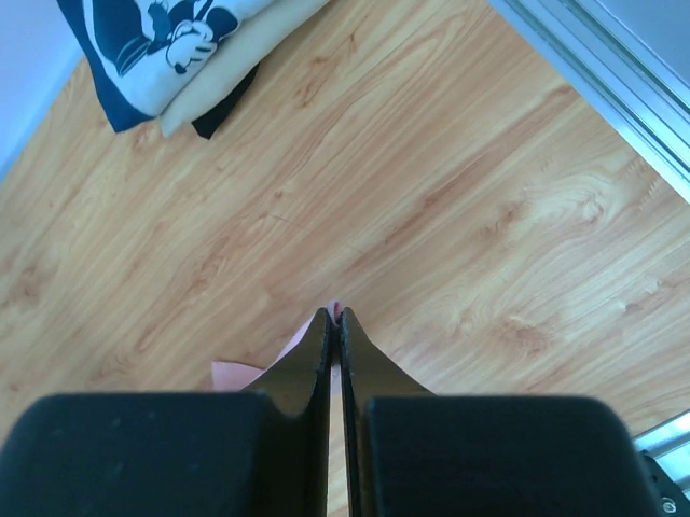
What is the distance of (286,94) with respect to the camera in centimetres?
43.1

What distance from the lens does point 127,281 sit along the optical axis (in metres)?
0.535

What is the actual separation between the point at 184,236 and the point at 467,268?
32.3cm

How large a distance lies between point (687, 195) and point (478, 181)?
153 millimetres

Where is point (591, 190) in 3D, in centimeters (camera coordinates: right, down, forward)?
(20.3, -5.4, 33.5)

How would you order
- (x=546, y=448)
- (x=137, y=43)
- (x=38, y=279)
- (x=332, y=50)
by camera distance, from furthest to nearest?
(x=38, y=279) > (x=332, y=50) > (x=137, y=43) > (x=546, y=448)

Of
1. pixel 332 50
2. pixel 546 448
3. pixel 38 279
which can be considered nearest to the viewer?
pixel 546 448

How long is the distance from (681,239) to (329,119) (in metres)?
0.316

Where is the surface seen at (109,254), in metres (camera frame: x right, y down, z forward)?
(-0.303, -0.003, 0.545)

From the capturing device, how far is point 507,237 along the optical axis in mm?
362

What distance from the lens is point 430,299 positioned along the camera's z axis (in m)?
0.391

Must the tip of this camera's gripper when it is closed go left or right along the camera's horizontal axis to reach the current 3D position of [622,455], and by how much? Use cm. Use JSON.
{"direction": "right", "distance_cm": 2.2}

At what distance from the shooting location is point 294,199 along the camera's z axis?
436 mm

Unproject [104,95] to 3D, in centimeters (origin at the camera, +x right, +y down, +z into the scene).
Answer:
(-22.7, -15.5, 39.6)

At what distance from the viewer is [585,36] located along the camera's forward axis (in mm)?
347

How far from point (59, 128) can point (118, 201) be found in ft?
0.482

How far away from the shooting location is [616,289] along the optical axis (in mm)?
334

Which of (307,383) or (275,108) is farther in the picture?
(275,108)

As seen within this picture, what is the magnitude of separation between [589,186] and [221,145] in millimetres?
366

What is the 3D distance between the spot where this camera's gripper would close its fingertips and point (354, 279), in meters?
0.269

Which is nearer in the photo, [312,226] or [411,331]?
[411,331]

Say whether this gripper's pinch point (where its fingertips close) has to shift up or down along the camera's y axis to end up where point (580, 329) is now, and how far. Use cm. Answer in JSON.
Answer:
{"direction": "down", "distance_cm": 4.0}

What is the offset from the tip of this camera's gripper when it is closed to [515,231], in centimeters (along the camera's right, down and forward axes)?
(15.2, -4.2, 21.0)

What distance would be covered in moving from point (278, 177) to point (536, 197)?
0.821 feet

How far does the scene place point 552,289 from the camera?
1.153ft

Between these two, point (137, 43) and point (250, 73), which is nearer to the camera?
point (137, 43)

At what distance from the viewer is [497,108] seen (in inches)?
14.05
